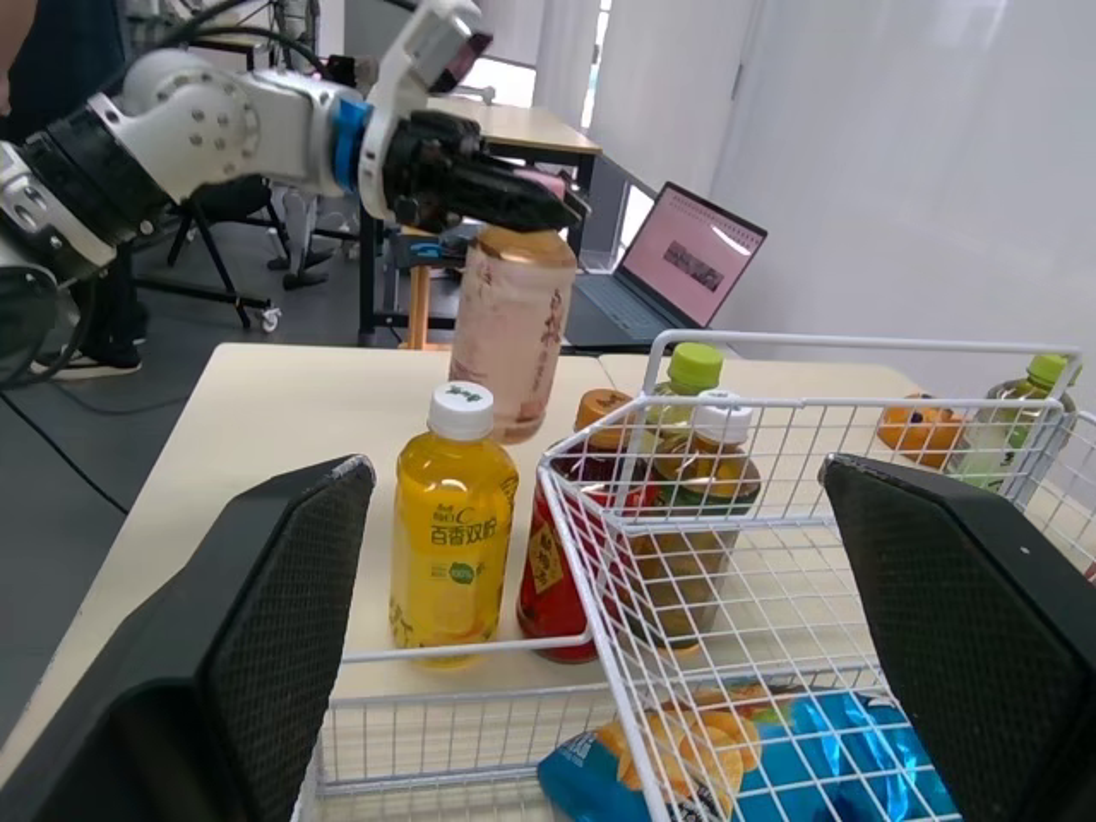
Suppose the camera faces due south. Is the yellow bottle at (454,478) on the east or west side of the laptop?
east
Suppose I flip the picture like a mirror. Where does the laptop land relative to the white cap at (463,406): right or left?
left
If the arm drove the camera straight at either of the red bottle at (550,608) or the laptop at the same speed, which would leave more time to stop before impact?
the laptop
